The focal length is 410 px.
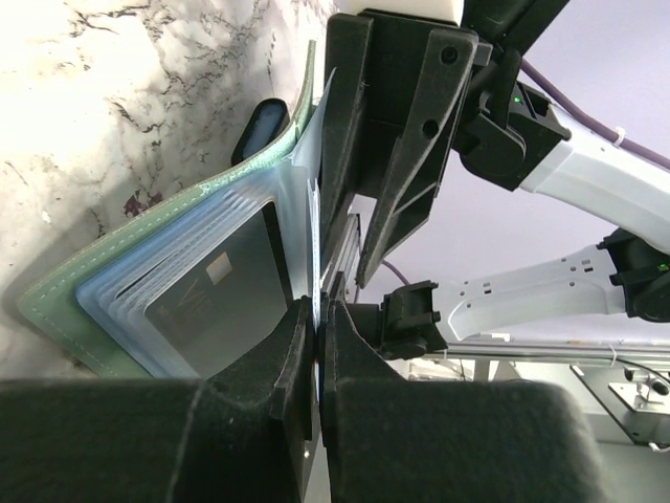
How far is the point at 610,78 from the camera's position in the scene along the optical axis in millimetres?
636

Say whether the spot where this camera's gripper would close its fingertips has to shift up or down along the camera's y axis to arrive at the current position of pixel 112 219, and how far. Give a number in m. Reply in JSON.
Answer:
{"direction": "up", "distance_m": 0.032}

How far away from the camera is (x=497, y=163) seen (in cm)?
29.4

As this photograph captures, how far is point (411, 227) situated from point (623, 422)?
866mm

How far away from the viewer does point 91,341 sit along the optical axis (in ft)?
0.42

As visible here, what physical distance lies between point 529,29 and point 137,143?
241mm

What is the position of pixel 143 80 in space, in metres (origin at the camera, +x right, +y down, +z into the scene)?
(-0.077, -0.070, 0.162)

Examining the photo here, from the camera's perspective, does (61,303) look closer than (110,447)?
No

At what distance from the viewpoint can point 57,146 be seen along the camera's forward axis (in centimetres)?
12.1

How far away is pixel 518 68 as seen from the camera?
0.27 meters

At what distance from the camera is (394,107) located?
21.7 centimetres

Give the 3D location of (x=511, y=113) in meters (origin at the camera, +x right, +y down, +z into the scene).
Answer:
(0.119, -0.098, 0.280)

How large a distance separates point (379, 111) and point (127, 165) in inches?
5.11

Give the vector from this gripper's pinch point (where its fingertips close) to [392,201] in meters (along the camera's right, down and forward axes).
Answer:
(0.032, -0.045, 0.044)

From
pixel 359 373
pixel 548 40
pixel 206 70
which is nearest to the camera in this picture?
pixel 359 373

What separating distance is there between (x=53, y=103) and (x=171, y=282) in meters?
0.06

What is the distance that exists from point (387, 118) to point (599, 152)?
19.2 centimetres

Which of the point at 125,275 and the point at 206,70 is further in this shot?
the point at 206,70

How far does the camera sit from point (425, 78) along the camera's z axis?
0.18 meters

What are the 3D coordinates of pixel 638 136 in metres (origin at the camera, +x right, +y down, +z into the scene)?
(0.493, -0.197, 0.668)

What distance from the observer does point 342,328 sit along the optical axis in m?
0.11

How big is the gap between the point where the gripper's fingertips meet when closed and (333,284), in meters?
0.44

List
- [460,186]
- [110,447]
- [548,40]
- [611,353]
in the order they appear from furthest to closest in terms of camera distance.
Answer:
[611,353] > [460,186] > [548,40] > [110,447]

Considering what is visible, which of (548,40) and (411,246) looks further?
(411,246)

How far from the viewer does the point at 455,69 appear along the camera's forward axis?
0.18 metres

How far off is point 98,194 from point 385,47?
0.14m

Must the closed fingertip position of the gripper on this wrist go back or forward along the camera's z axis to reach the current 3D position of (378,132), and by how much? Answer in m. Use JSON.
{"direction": "forward", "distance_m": 0.080}
